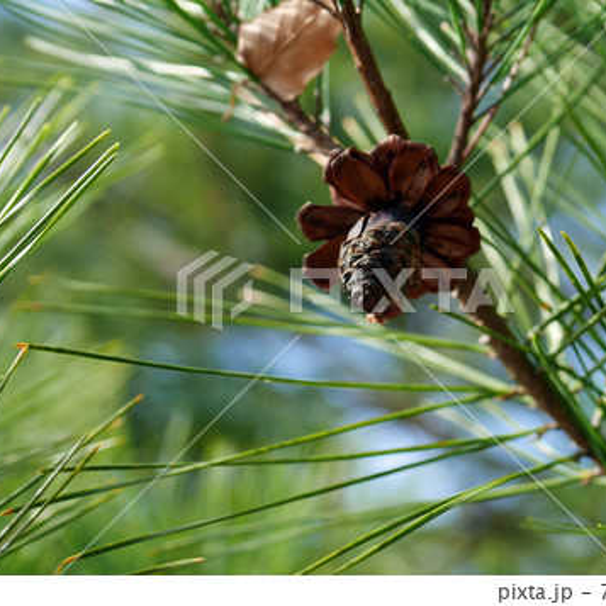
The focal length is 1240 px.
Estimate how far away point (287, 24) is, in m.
0.285
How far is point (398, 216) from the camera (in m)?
0.258
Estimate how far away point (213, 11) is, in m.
0.300
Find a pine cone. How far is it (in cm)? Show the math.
Location: (389, 221)
Edge pixels: (311, 279), (459, 172)
Span in pixels = √((459 - 311)² + (279 - 172)²) = 183 px
Physical span ≈ 3.8 cm
Distance = focal length · physical span / span in pixels = 1240 · 3.8 / 183 = 25.7 cm
